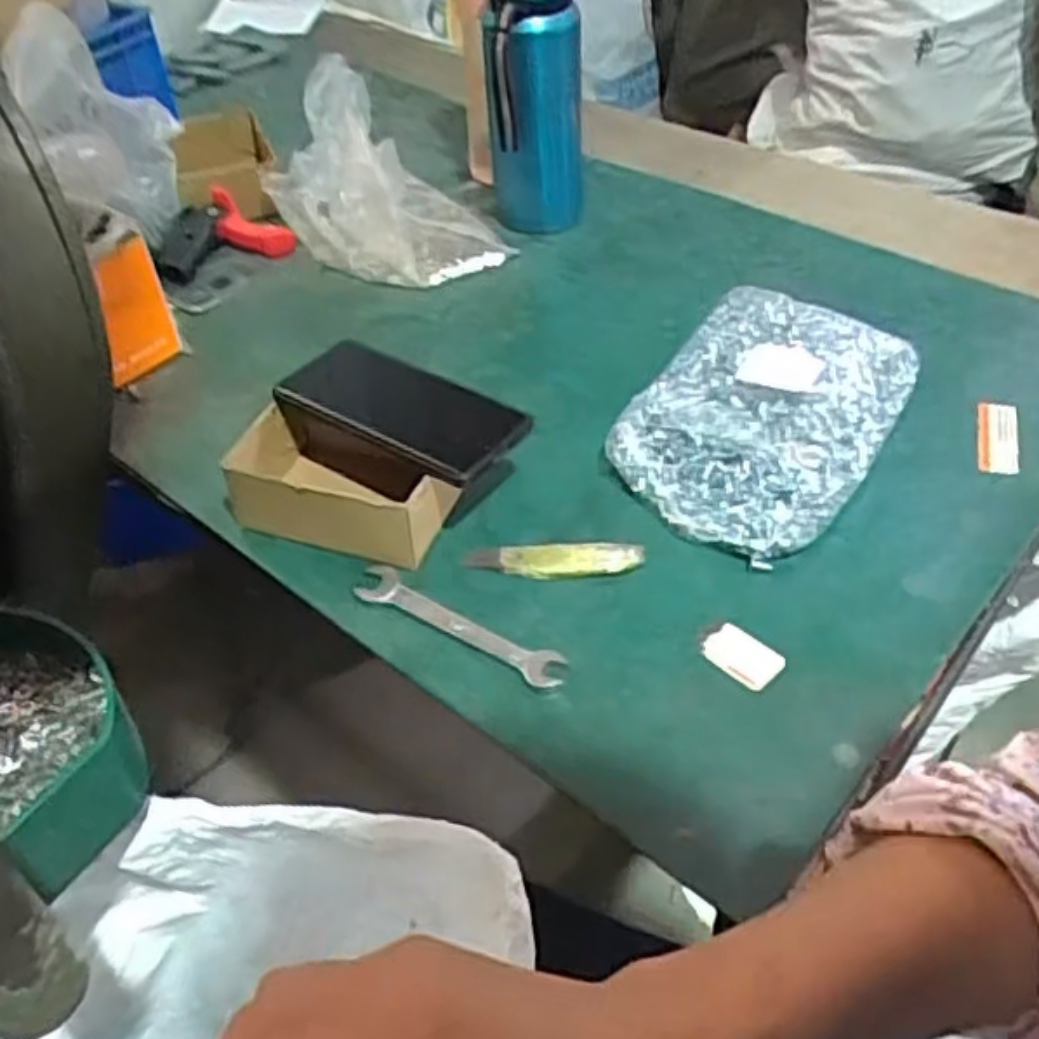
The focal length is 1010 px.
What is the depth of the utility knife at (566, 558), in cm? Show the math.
Edges: (466, 564), (645, 557)
Physical size parallel to the image plane: about 11.0 cm
Size in pixels = sqrt((645 - 466)^2 + (564 - 557)^2) = 179 px
Distance from the camera = focal length * physical size / size in pixels = 1010 * 11.0 / 179 = 62.1 cm
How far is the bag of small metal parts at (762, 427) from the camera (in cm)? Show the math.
Edges: (849, 315), (682, 536)
Physical size parallel to the image plane: about 19.3 cm
Size in pixels = sqrt((849 - 682)^2 + (536 - 315)^2) = 277 px
Distance from the camera = focal length * physical size / size in pixels = 1010 * 19.3 / 277 = 70.4 cm
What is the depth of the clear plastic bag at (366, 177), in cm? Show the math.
Edges: (319, 58), (499, 267)
Physical size parallel to the image plane: about 22.8 cm
Size in pixels = sqrt((499 - 319)^2 + (267 - 58)^2) = 276 px
Distance from the camera = focal length * physical size / size in pixels = 1010 * 22.8 / 276 = 83.4 cm
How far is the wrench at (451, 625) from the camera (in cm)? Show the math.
Edges: (359, 585), (559, 686)
Physical size parallel to the image plane: about 12.8 cm
Size in pixels = sqrt((559 - 359)^2 + (686 - 585)^2) = 224 px
Distance from the camera = focal length * physical size / size in pixels = 1010 * 12.8 / 224 = 57.7 cm
